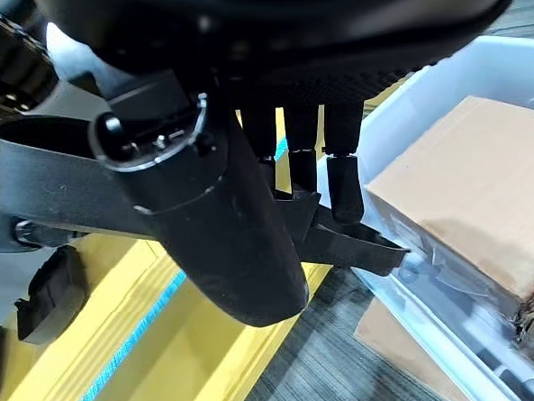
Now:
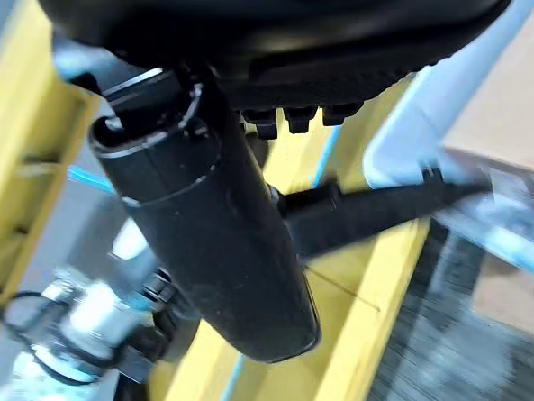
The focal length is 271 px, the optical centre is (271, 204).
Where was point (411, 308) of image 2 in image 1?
[308, 321]
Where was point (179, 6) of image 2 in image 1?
on the gripper
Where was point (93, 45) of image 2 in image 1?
on the gripper
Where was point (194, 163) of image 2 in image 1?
on the gripper
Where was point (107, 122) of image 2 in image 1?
on the gripper
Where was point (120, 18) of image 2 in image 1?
on the gripper
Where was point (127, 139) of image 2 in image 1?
on the gripper
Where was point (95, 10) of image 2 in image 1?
on the gripper
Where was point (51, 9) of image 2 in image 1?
on the gripper
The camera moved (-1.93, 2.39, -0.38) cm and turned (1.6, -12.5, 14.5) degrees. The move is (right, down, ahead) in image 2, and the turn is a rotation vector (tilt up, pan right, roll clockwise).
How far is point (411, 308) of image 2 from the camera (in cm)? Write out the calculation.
Match in image 1: (308, 321)
Lens distortion: small
Without the rotation = (308, 321) rotated by (-1.6, 12.5, -14.5) degrees = (404, 317)
Shift in y = 317 - 308 = 9 px, too small to triangulate
Estimated depth ≈ 73.0 cm
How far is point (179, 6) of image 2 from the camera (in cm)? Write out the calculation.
Match in image 1: it moves with the camera, so can't triangulate
Estimated depth ≈ 4.3 cm
